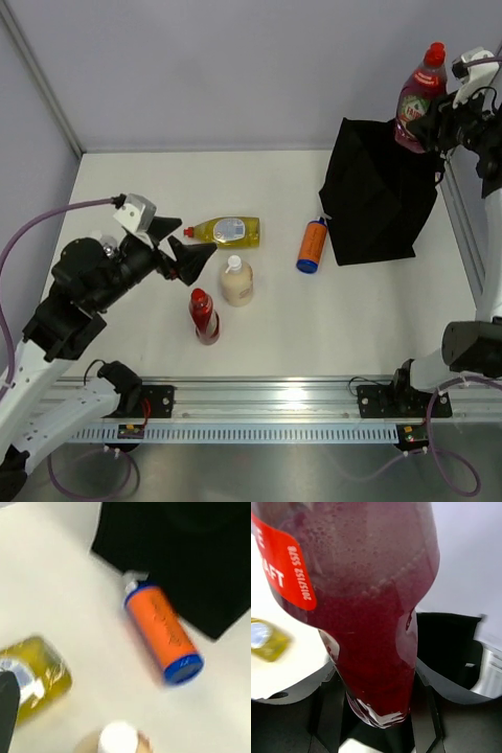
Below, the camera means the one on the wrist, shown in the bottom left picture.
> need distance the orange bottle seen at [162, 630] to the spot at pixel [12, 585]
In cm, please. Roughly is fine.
Roughly 24 centimetres in a straight line.
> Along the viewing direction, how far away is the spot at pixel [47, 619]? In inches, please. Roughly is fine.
It's roughly 24 inches from the lens.
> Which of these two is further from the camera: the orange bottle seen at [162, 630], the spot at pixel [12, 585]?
The farther one is the spot at pixel [12, 585].
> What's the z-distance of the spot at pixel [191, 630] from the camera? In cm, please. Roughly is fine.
That's 63 centimetres.
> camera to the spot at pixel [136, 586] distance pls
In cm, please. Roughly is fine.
The camera is 62 centimetres from the spot at pixel [136, 586].
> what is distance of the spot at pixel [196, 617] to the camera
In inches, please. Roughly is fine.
Roughly 25 inches from the viewpoint.
